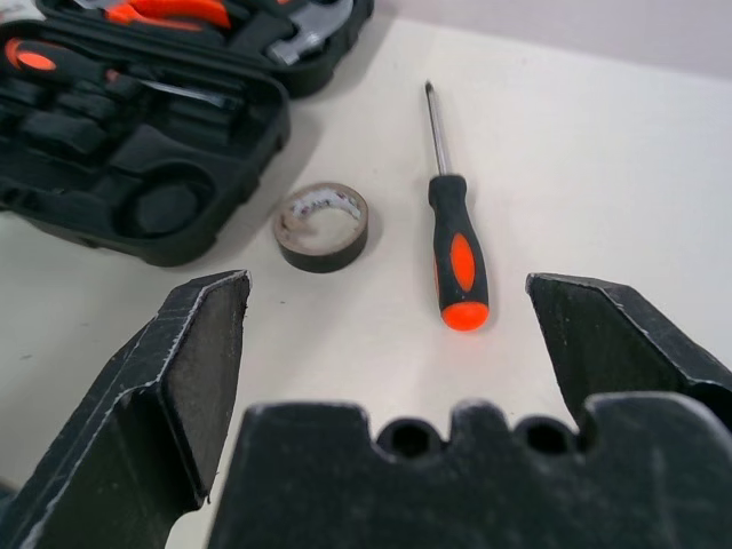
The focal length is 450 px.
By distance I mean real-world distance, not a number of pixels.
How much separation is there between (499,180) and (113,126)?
0.782 feet

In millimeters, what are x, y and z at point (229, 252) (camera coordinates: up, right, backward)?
(10, -71, -246)

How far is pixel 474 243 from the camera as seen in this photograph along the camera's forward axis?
9.00 inches

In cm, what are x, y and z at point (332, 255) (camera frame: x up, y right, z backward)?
(0.8, -1.5, -23.0)

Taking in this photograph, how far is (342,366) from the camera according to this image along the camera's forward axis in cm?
21.4

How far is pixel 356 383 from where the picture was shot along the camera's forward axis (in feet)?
0.688

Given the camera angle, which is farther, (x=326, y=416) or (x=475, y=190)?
(x=475, y=190)

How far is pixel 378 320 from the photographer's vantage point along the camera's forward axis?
225 mm

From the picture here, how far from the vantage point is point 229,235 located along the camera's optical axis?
25.2 cm

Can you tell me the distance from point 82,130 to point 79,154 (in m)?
0.015

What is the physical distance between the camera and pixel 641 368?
66 mm

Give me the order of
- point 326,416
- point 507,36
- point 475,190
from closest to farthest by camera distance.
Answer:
point 326,416, point 475,190, point 507,36

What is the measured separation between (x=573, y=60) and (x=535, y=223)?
0.138m

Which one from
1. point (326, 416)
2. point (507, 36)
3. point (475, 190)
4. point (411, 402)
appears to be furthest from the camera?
point (507, 36)

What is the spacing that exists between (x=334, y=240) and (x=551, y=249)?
0.112 m

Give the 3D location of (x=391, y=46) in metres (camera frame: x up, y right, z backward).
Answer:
(0.156, 0.021, -0.313)

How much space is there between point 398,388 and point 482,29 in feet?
0.847

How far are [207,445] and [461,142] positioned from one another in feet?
0.791

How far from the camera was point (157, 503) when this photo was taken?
0.061m

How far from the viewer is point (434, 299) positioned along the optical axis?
227 mm

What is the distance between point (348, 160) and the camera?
0.879 ft

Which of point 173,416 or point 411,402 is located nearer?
point 173,416

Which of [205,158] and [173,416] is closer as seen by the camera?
[173,416]
